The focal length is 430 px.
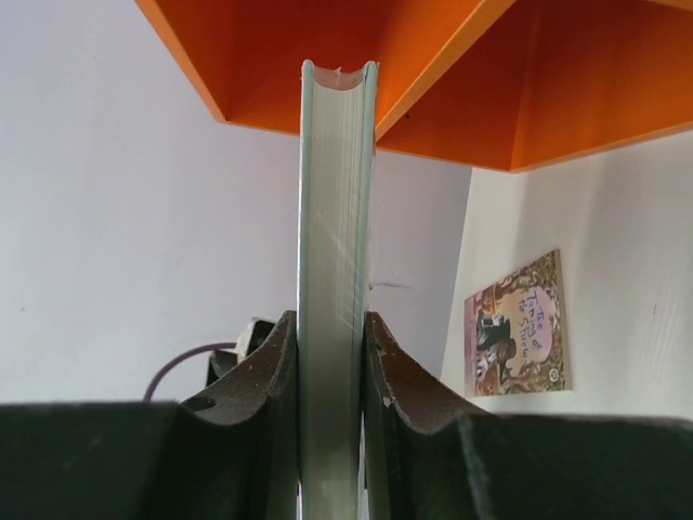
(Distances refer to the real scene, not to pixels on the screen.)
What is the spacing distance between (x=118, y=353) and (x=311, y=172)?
0.680m

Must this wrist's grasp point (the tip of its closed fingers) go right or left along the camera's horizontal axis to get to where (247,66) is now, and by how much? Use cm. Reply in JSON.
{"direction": "left", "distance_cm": 9.7}

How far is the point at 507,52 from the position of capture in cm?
47.5

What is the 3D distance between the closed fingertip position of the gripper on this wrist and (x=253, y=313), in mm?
556

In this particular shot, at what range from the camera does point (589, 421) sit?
0.033 m

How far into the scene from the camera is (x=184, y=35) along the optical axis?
0.868ft

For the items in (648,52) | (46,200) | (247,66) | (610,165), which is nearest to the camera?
(648,52)

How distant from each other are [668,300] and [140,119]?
689 mm

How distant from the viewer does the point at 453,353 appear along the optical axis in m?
0.604

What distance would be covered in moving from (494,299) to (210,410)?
47.8cm

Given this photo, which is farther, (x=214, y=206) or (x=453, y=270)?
(x=453, y=270)

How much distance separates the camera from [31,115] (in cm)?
62.6

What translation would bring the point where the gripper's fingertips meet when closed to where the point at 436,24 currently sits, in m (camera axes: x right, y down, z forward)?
(0.054, -0.154, 0.086)

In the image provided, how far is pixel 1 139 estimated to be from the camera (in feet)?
2.046

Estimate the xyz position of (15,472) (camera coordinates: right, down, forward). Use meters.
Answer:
(-0.024, 0.015, 0.031)

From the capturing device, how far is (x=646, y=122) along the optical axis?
0.303 m

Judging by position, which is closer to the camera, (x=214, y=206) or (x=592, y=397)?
(x=592, y=397)

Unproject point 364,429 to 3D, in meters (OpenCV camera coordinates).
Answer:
(0.005, 0.043, 0.109)

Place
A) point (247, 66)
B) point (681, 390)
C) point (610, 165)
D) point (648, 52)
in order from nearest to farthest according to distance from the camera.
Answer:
point (681, 390)
point (648, 52)
point (610, 165)
point (247, 66)

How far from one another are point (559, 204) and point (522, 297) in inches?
4.00

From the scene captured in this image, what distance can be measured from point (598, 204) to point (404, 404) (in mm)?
356

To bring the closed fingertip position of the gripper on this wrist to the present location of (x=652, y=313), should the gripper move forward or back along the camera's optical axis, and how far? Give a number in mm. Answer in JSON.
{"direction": "forward", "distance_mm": 139}

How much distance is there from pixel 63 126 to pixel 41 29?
14.1 centimetres

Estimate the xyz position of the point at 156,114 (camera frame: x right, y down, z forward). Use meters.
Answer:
(-0.292, -0.229, 0.646)

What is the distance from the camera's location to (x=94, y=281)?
25.66 inches

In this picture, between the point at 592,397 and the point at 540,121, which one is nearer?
the point at 592,397

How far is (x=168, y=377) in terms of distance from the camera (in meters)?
0.671
